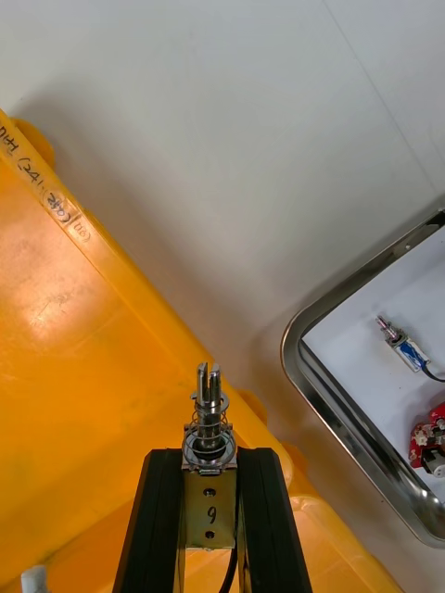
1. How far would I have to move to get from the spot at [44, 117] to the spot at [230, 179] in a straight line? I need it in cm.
I'd say 13.2 cm.
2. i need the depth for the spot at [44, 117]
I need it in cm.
24.3 cm from the camera.
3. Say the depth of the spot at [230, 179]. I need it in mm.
The depth is 255 mm.
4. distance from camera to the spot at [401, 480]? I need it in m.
The depth is 0.299 m.
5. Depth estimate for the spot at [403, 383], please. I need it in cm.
29.2 cm.
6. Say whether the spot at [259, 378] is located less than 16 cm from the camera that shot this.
No
